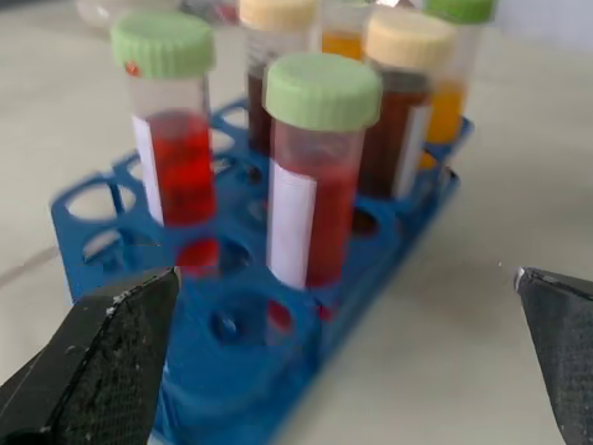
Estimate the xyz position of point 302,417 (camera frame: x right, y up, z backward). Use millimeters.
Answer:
(2, -75, -184)

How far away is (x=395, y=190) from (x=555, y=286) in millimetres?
144

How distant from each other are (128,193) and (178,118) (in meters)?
0.05

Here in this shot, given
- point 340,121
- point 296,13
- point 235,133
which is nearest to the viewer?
point 340,121

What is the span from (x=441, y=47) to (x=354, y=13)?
0.09 meters

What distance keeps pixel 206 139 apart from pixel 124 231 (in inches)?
2.06

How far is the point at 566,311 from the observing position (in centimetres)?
8.1

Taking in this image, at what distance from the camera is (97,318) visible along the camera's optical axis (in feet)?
0.23

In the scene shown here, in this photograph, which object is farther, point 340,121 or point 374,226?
point 374,226

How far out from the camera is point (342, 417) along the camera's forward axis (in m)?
0.18

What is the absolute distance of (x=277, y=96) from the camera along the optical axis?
0.480 feet

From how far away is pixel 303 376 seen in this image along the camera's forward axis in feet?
0.63

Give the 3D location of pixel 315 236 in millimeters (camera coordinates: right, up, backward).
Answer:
(6, -5, -169)

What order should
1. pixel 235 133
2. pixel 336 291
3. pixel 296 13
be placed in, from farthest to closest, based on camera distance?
pixel 235 133 > pixel 296 13 > pixel 336 291

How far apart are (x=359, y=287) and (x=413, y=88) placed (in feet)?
0.27

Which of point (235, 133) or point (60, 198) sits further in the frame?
point (235, 133)

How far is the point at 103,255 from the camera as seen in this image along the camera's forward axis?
203 millimetres

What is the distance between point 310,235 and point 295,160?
0.03m

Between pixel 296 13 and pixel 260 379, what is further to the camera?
pixel 296 13

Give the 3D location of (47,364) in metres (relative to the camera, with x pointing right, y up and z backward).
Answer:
(-0.032, -0.018, -0.062)

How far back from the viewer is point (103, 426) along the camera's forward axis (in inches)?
2.55

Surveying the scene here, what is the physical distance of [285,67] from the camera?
0.15 metres

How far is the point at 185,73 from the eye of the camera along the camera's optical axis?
0.17m
